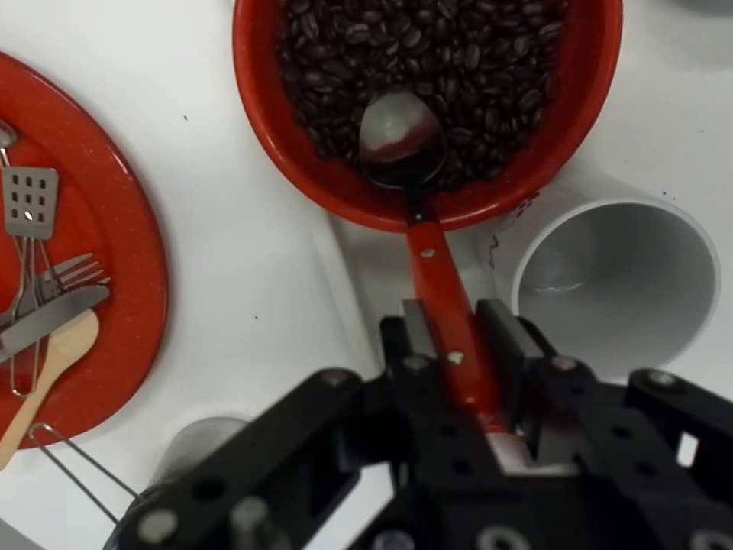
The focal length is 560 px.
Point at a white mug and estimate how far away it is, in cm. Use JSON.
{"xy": [601, 257], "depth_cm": 30.6}
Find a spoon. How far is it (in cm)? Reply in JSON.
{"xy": [400, 131], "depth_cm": 24.4}
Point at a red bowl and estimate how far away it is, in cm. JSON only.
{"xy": [326, 180], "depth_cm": 26.7}
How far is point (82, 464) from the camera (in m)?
0.396
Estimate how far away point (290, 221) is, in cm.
32.6
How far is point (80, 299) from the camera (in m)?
0.341
